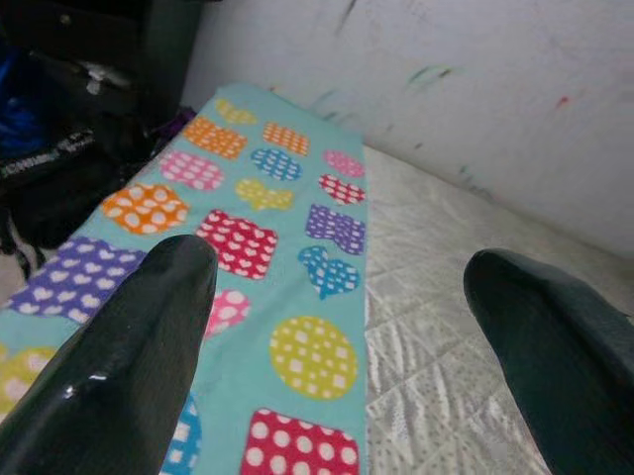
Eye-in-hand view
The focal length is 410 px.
Looking through the camera, the spot at (257,313) is about 0.594 meters away.
Relative to the camera, the spot at (428,270) is deeper than the spot at (443,382) by 0.256 meters.
The nearer to the camera, of the spot at (254,140) and the spot at (343,18), is the spot at (254,140).
The spot at (503,356) lies at roughly 0.085 meters from the camera.
